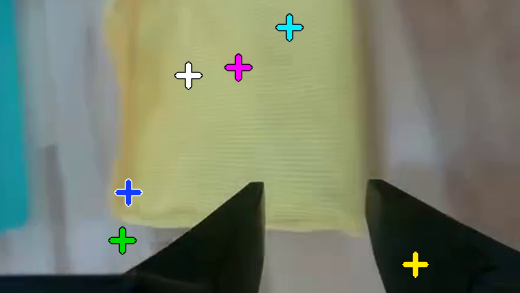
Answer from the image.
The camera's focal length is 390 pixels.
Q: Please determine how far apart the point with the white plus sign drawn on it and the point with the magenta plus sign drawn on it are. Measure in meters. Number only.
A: 0.03
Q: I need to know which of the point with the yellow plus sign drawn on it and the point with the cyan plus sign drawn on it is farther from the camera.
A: point with the cyan plus sign drawn on it
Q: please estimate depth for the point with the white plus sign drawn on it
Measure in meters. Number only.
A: 0.17
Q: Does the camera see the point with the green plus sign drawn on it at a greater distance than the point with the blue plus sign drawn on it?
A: yes
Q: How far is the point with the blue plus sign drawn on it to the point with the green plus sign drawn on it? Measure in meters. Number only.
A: 0.08
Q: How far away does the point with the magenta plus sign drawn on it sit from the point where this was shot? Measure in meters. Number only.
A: 0.16
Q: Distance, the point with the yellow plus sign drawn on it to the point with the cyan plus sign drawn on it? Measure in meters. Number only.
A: 0.10
